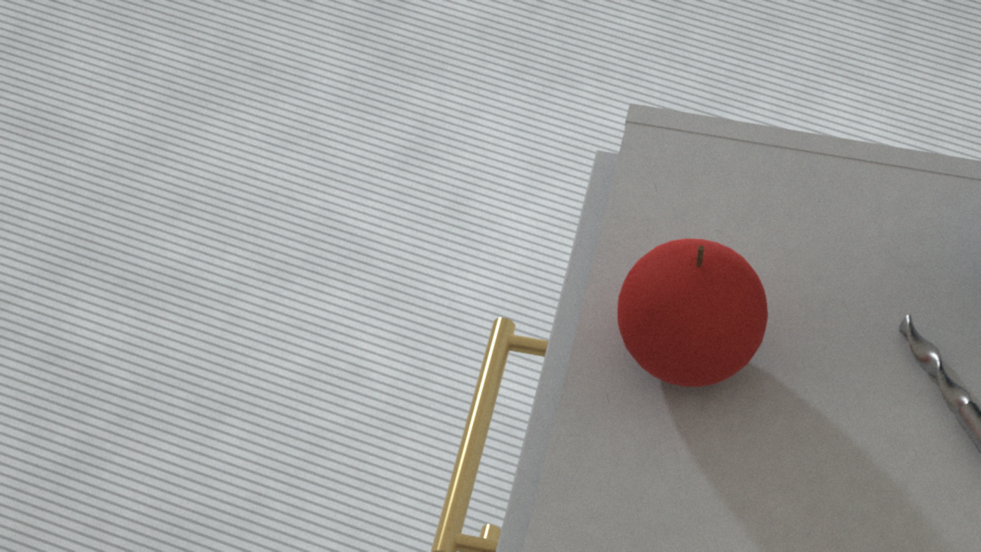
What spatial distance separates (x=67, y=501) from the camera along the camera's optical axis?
1.854m

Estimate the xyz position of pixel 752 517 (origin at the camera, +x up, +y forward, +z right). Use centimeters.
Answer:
(-9.7, 104.6, 10.5)

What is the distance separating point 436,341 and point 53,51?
0.452 metres

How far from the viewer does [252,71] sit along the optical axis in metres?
2.169

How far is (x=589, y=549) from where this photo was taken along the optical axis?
3.387ft

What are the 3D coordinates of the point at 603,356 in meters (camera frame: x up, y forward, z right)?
(-0.034, 1.103, 0.048)

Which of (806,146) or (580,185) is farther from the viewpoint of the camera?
(580,185)

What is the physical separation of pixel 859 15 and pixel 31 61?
0.707 m

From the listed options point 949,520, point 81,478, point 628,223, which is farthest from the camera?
point 81,478

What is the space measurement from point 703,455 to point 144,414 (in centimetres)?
91.2

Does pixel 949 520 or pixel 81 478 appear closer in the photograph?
pixel 949 520

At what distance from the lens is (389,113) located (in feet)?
7.026

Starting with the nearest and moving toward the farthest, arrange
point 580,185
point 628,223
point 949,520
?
point 949,520 < point 628,223 < point 580,185

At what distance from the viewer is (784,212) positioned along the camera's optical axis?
3.823 feet

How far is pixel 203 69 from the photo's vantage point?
2169 mm

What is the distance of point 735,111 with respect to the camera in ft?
7.082

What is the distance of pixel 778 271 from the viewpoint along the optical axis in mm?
1140

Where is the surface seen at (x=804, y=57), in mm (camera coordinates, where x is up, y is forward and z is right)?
(185, 2207, 267)

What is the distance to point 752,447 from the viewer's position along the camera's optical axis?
1.071m

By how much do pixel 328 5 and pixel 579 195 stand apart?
306 mm

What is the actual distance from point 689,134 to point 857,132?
97.4cm

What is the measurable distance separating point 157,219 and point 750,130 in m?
0.931

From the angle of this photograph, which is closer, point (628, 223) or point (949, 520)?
point (949, 520)
